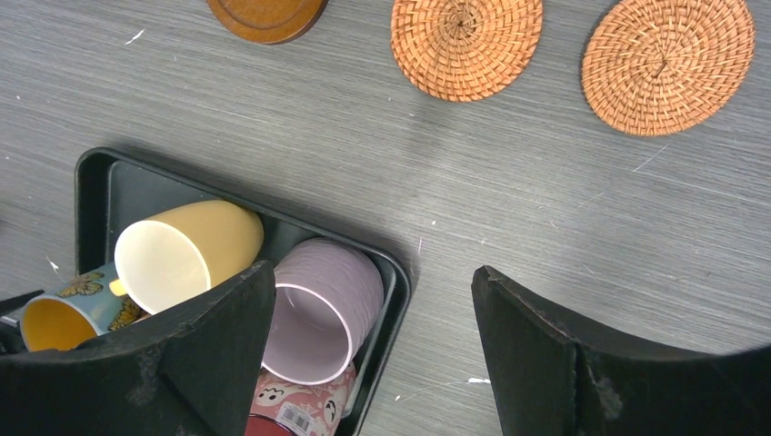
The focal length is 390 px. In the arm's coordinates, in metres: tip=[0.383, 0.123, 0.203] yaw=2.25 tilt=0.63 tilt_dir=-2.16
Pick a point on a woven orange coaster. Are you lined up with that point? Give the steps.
Woven orange coaster: pixel (464, 41)
Where the gripper would land if lowered straight down: (424, 184)
Gap right in the picture ≈ 0.027 m
Gap up in the picture ≈ 0.108 m
Picture right, in the arm's axes = (cos(yaw), sin(yaw)) = (cos(2.25), sin(2.25)) = (-0.628, 0.778)
Picture up, in the arm's axes = (-sin(yaw), cos(yaw)) = (-0.778, -0.628)
Move = gap right * picture right + gap up * picture up = 0.027 * (-0.628, 0.778) + 0.108 * (-0.778, -0.628) = (-0.101, -0.047) m
Target = tip + move = (0.383, 0.123) + (-0.101, -0.047) = (0.282, 0.076) m
Length of the move = sqrt((-0.101)^2 + (-0.047)^2) = 0.111 m
Lined up (within 0.02 m)? 0.111 >= 0.02, so no
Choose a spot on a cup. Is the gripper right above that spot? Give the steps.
Cup: pixel (327, 276)
Where the gripper would land if lowered straight down: (424, 184)
Gap right in the picture ≈ -0.067 m
Gap up in the picture ≈ -0.064 m
Picture right, in the arm's axes = (cos(yaw), sin(yaw)) = (cos(2.25), sin(2.25)) = (-0.628, 0.778)
Picture up, in the arm's axes = (-sin(yaw), cos(yaw)) = (-0.778, -0.628)
Move = gap right * picture right + gap up * picture up = -0.067 * (-0.628, 0.778) + (-0.064) * (-0.778, -0.628) = (0.092, -0.012) m
Target = tip + move = (0.383, 0.123) + (0.092, -0.012) = (0.475, 0.111) m
Length of the move = sqrt(0.092^2 + (-0.012)^2) = 0.093 m
Lined up (within 0.02 m)? 0.093 >= 0.02, so no
